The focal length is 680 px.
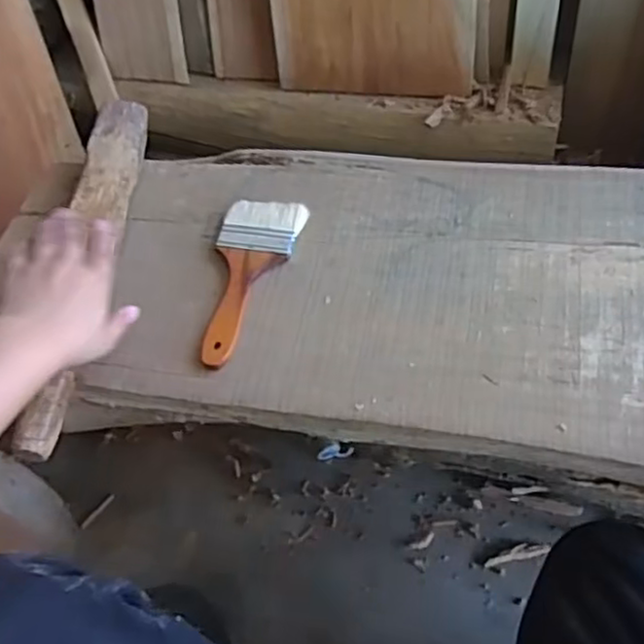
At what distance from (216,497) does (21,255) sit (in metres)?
0.427

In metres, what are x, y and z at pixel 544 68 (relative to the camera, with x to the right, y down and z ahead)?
(0.285, -0.324, 0.849)

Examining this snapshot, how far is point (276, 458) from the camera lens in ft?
2.847

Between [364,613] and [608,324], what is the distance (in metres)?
0.430

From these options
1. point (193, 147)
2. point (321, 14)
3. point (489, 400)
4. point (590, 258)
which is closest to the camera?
point (489, 400)

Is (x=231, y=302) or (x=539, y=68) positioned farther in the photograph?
(x=539, y=68)

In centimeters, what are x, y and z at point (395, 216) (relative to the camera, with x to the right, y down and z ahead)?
(7.2, -10.2, 65.1)

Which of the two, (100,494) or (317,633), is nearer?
(317,633)

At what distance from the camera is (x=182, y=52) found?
3.050ft

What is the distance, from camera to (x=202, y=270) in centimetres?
64.1

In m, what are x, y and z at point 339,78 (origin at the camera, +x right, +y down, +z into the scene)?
(0.023, -0.317, 0.881)

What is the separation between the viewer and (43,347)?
1.526ft

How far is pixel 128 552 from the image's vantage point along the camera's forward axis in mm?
827

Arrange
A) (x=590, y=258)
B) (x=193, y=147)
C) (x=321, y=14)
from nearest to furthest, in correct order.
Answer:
(x=590, y=258), (x=321, y=14), (x=193, y=147)

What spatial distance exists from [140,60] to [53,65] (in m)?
0.113

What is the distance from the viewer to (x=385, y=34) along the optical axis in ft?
2.734

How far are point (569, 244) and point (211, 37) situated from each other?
573mm

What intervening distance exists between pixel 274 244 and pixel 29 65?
51.2 cm

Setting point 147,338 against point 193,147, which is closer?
point 147,338

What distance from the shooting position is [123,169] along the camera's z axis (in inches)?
25.97

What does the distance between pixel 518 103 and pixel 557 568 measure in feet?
1.859

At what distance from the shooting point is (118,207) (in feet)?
2.111

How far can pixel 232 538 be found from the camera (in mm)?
825
